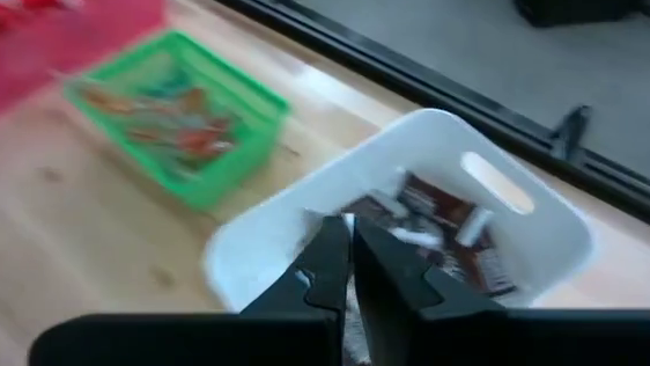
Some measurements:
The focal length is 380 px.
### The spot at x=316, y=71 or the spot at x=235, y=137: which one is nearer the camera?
the spot at x=235, y=137

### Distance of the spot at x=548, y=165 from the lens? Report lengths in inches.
13.3 in

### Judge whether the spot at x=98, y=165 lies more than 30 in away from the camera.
nope

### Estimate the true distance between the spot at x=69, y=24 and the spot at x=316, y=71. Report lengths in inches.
9.6 in

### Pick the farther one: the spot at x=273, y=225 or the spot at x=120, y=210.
the spot at x=120, y=210

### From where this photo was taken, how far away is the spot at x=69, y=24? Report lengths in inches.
13.8 in

